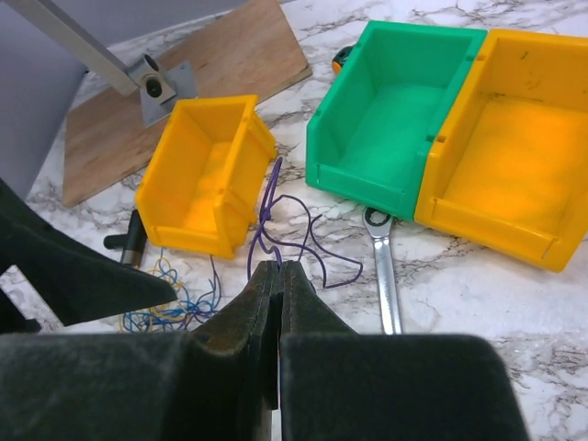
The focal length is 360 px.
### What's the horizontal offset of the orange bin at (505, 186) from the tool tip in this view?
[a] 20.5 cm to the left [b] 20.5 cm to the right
[b]

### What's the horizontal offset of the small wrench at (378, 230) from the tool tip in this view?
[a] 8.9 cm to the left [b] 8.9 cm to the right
[b]

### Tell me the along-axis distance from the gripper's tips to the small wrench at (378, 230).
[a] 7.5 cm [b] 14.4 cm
[b]

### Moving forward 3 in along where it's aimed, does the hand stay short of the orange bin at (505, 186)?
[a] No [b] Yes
[b]

